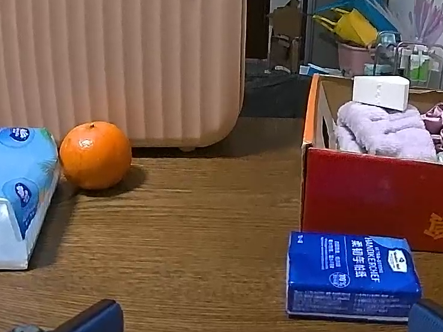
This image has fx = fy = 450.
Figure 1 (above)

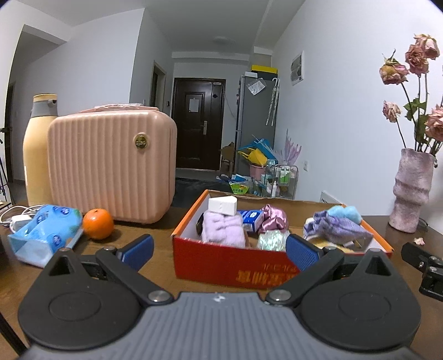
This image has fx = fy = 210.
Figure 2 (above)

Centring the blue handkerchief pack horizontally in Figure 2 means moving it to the right.
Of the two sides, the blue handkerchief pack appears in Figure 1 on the right.
